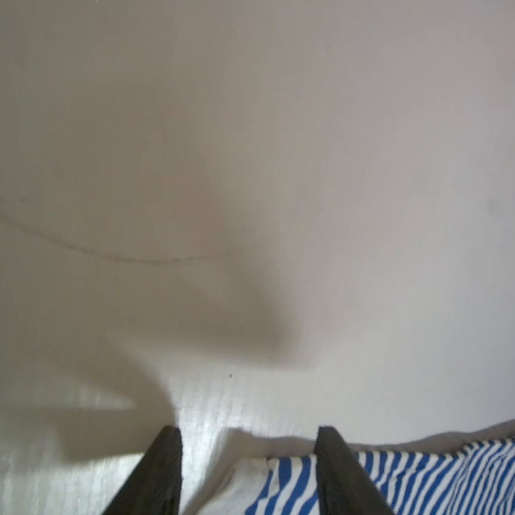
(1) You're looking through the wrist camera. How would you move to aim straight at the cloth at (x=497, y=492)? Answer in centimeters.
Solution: right 16.2 cm / down 12.2 cm
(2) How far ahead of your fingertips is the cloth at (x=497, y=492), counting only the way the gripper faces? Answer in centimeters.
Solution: 5.3 cm
